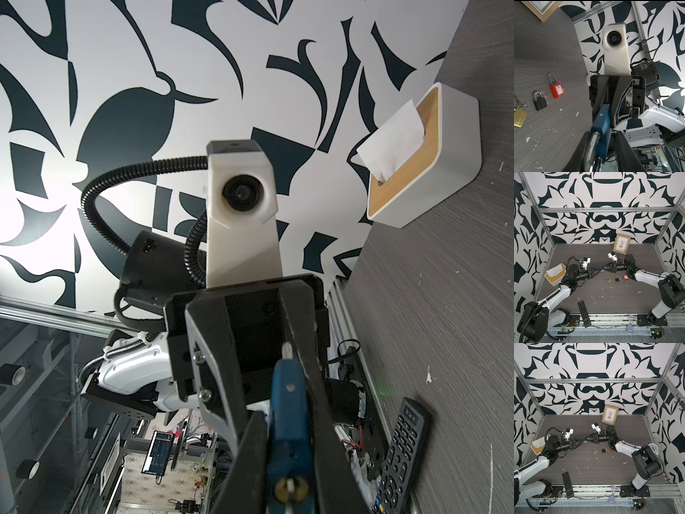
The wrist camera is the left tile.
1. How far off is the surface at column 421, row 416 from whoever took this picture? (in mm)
Around 310 millimetres
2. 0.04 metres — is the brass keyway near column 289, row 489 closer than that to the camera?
No
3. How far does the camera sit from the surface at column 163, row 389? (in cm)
Around 46.1 centimetres
